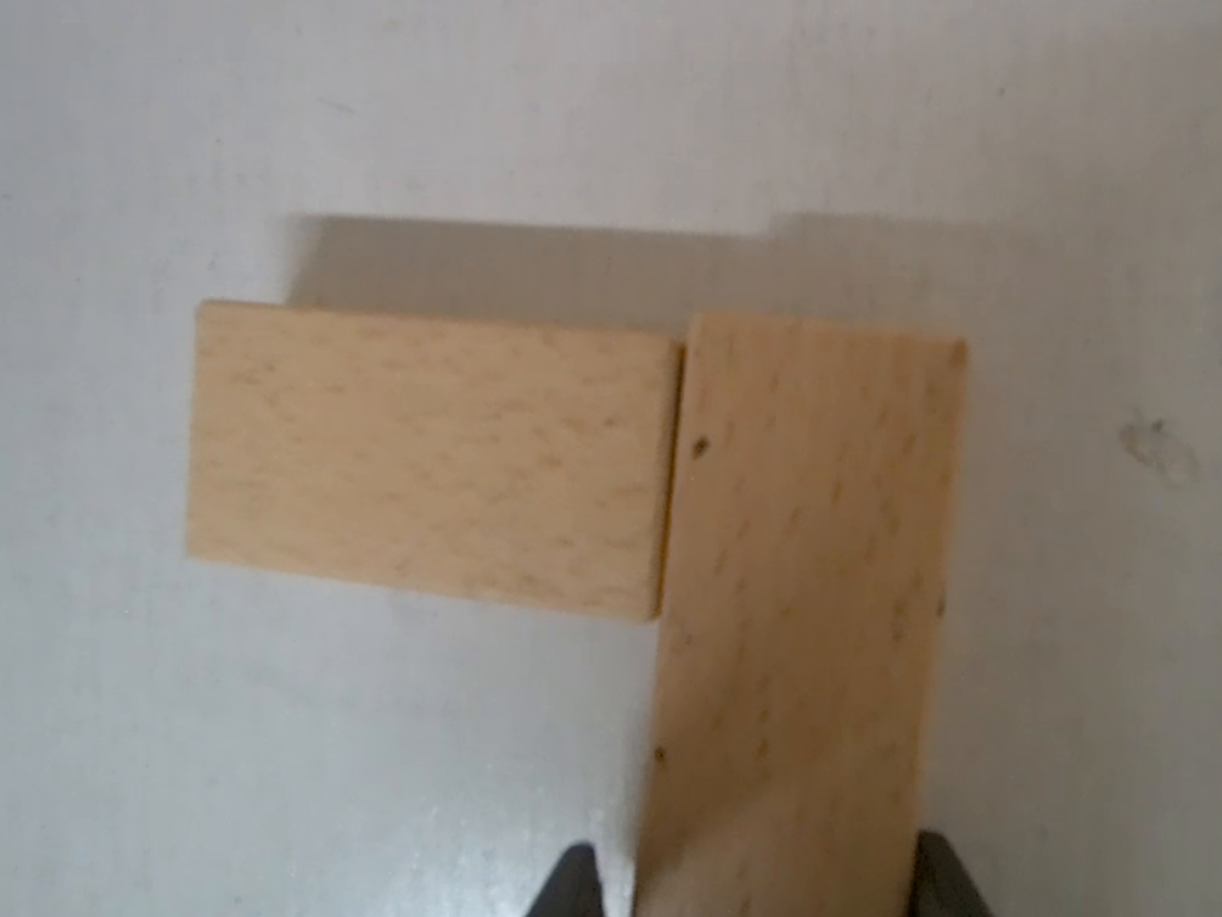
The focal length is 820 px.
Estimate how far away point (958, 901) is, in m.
0.085
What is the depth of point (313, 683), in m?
0.110
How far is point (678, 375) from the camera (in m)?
0.086
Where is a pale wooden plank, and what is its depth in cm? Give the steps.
Position in the image: (416, 454)
Opposite edges: (418, 589), (439, 319)
Size in the image = sqrt((439 - 418)^2 + (589 - 319)^2) = 271 px
Actual size: about 2.8 cm
Depth = focal length * actual size / size in the image = 820 * 2.8 / 271 = 8.5 cm
